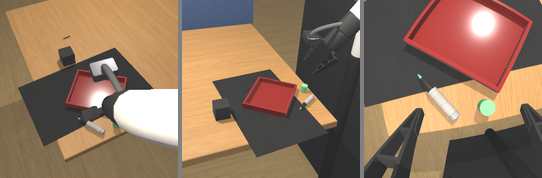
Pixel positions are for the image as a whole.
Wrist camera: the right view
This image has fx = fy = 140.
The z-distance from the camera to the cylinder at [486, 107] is 20cm.
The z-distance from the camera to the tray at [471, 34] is 23cm.
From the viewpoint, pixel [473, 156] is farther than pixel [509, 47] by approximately 55cm.
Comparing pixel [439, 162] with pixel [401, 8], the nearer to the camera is pixel [401, 8].
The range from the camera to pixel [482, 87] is 23cm.
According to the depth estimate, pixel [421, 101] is 24cm from the camera.
